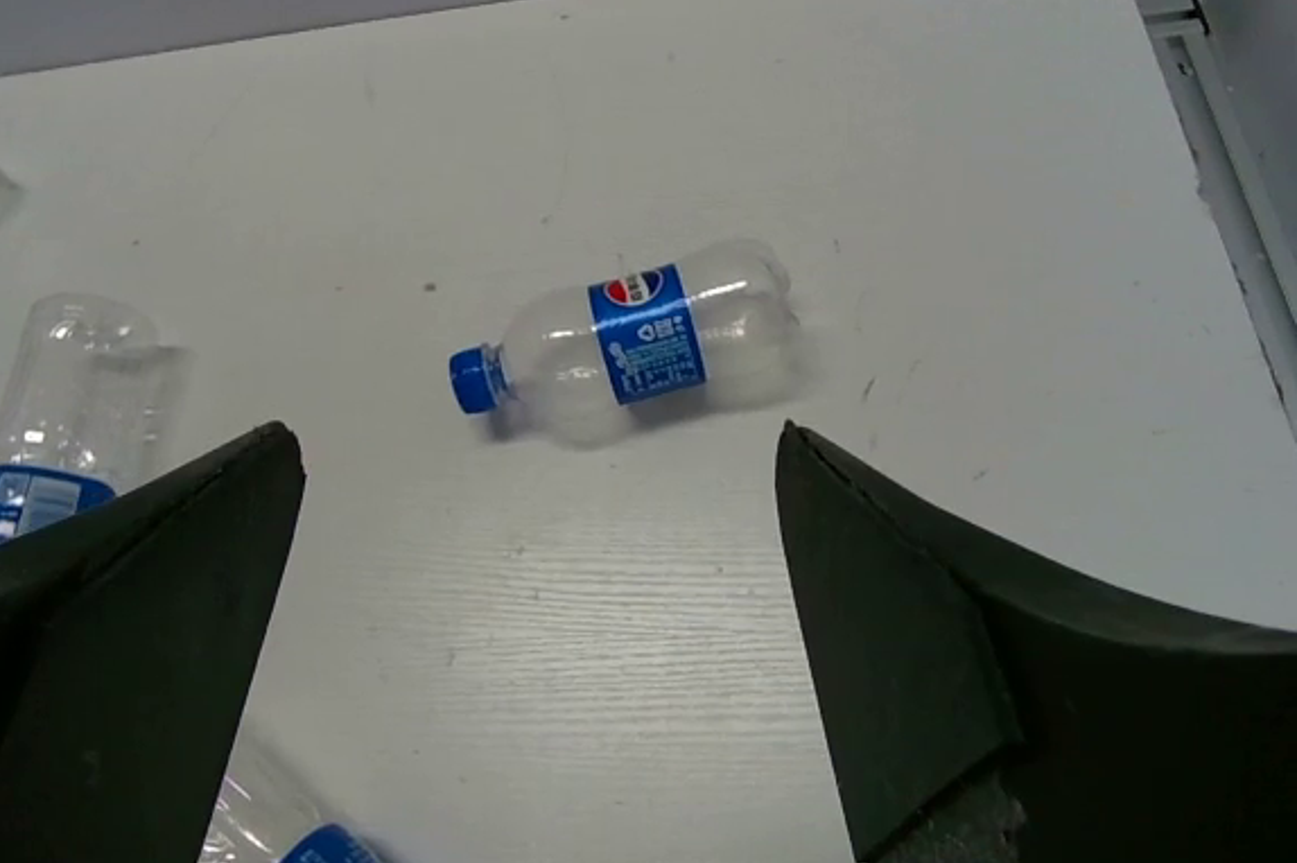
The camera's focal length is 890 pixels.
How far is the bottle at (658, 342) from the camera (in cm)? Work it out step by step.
Real size ≈ 15.7 cm
Edge pixels: (456, 393), (789, 310)
Size in the image = √((789 − 456)² + (393 − 310)²) = 343 px
Depth = focal length × real size / size in the image = 890 × 15.7 / 343 = 40.7 cm
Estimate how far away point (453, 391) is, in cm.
45.6
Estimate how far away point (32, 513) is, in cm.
40.4
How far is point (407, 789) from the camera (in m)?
0.371
